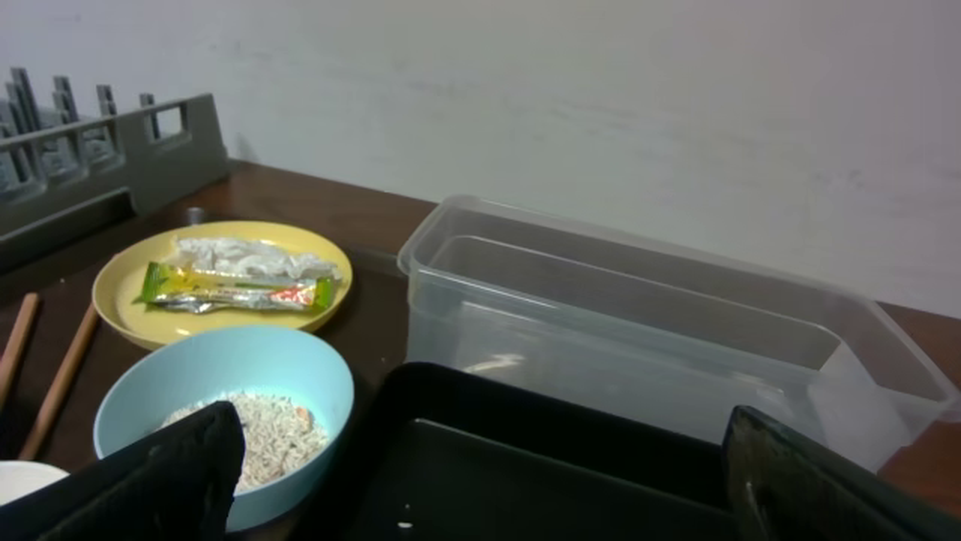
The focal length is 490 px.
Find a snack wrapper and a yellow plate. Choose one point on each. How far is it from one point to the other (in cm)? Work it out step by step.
Snack wrapper: at (185, 290), depth: about 36.7 cm
Yellow plate: at (155, 328), depth: about 34.6 cm
Offset in the image plane: about 2.8 cm
Depth offset = 36.7 - 34.6 = 2.1 cm
Total distance = sqrt(offset in the image plane^2 + depth offset^2) = sqrt(2.8^2 + 2.1^2) = 3.5 cm
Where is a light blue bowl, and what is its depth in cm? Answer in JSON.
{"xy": [272, 359], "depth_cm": 30.3}
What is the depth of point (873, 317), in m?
0.337
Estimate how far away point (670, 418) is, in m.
0.300
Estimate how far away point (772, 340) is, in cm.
37.9
